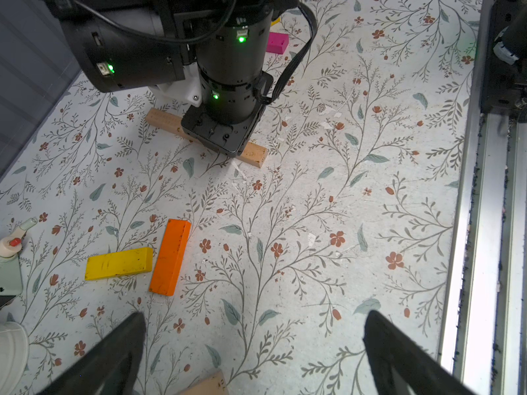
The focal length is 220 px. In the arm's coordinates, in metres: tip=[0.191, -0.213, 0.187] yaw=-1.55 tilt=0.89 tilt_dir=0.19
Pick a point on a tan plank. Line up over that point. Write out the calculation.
Tan plank: at (166, 121)
Going straight down, the gripper lands at: (284, 306)
Gap right in the image ~ -0.176 m
Gap up in the image ~ 0.258 m
Image right, in the arm's axes = (cos(yaw), sin(yaw)) = (cos(-1.55), sin(-1.55)) = (0.021, -1.000)
Image up, in the arm's axes = (-sin(yaw), cos(yaw)) = (1.000, 0.021)
Move = gap right * image right + gap up * image up = -0.176 * (0.021, -1.000) + 0.258 * (1.000, 0.021) = (0.254, 0.181) m
Goal = tip + move = (0.191, -0.213) + (0.254, 0.181) = (0.445, -0.032) m
Distance to move = sqrt(0.254**2 + 0.181**2) = 0.312 m
Lined up before the move (within 0.02 m)? 0.312 >= 0.02, so no
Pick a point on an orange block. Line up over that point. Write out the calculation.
Orange block: at (164, 281)
Going straight down, the gripper lands at: (284, 306)
Gap right in the image ~ -0.145 m
Gap up in the image ~ 0.026 m
Image right, in the arm's axes = (cos(yaw), sin(yaw)) = (cos(-1.55), sin(-1.55)) = (0.021, -1.000)
Image up, in the arm's axes = (-sin(yaw), cos(yaw)) = (1.000, 0.021)
Move = gap right * image right + gap up * image up = -0.145 * (0.021, -1.000) + 0.026 * (1.000, 0.021) = (0.023, 0.146) m
Goal = tip + move = (0.191, -0.213) + (0.023, 0.146) = (0.214, -0.067) m
Distance to move = sqrt(0.023**2 + 0.146**2) = 0.148 m
Lined up before the move (within 0.02 m)? 0.148 >= 0.02, so no
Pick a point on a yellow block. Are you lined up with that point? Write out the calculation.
Yellow block: at (124, 262)
Going straight down, the gripper lands at: (284, 306)
Gap right in the image ~ -0.206 m
Gap up in the image ~ 0.049 m
Image right, in the arm's axes = (cos(yaw), sin(yaw)) = (cos(-1.55), sin(-1.55)) = (0.021, -1.000)
Image up, in the arm's axes = (-sin(yaw), cos(yaw)) = (1.000, 0.021)
Move = gap right * image right + gap up * image up = -0.206 * (0.021, -1.000) + 0.049 * (1.000, 0.021) = (0.045, 0.207) m
Goal = tip + move = (0.191, -0.213) + (0.045, 0.207) = (0.236, -0.006) m
Distance to move = sqrt(0.045**2 + 0.207**2) = 0.212 m
Lined up (within 0.02 m)? 0.212 >= 0.02, so no
